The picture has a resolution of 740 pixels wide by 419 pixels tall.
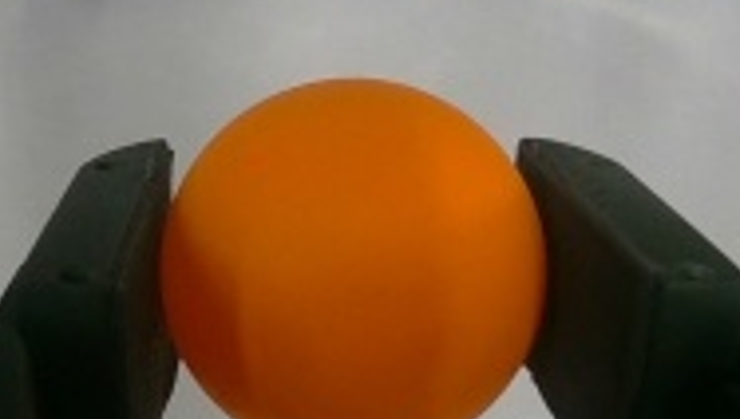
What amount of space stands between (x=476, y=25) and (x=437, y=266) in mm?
222

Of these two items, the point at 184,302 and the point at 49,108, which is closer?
the point at 184,302

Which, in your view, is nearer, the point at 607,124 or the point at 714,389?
the point at 714,389

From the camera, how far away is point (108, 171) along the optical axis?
9.9cm

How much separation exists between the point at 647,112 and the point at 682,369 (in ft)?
0.775

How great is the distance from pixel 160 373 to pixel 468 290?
34 millimetres

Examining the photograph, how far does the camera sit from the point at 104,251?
7.9 centimetres

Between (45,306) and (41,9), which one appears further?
(41,9)

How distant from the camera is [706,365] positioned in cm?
7.9

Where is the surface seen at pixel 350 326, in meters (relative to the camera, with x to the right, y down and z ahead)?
(-0.002, 0.012, 0.085)

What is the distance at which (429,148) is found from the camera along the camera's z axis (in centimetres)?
9.3

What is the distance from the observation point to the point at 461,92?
11.69 inches

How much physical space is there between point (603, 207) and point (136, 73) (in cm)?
22.9

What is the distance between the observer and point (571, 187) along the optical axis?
96 millimetres

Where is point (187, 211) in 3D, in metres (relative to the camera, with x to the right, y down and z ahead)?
(-0.020, 0.000, 0.093)

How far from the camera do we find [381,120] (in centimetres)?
9.5

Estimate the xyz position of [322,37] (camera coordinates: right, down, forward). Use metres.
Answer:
(-0.017, -0.058, 0.292)

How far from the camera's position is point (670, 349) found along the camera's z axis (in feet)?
0.257

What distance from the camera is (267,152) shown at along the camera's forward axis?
92mm

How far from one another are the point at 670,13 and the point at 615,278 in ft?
0.788
